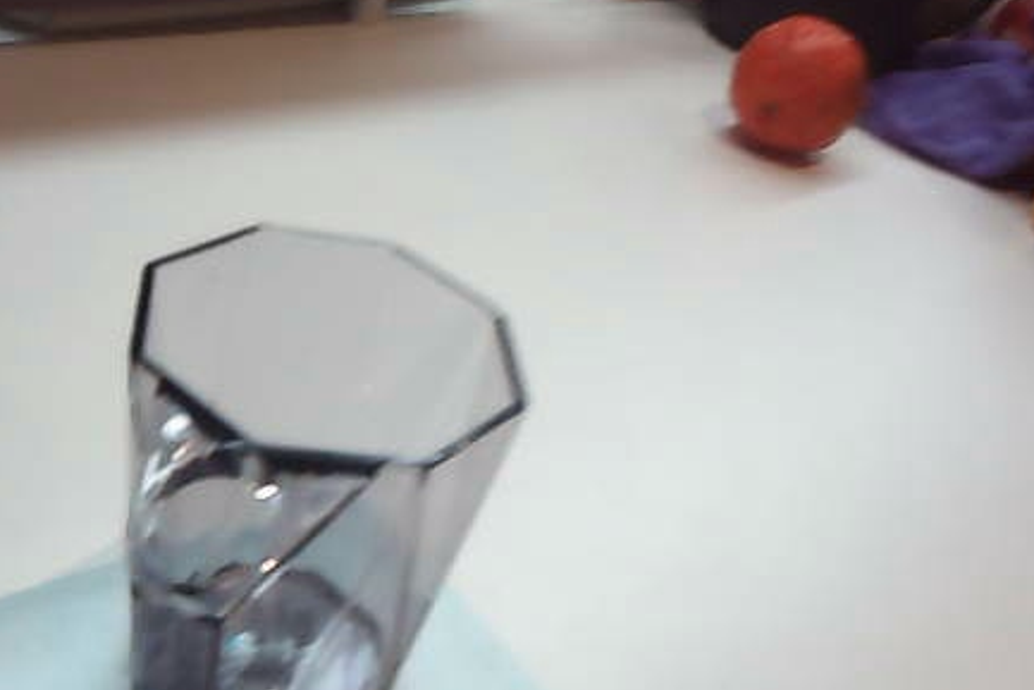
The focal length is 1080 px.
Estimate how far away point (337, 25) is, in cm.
68.7
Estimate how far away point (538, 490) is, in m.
0.39
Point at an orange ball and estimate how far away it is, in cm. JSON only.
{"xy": [798, 82], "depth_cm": 61.9}
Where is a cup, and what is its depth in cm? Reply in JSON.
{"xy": [311, 488], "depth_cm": 19.1}
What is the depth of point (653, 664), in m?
0.33
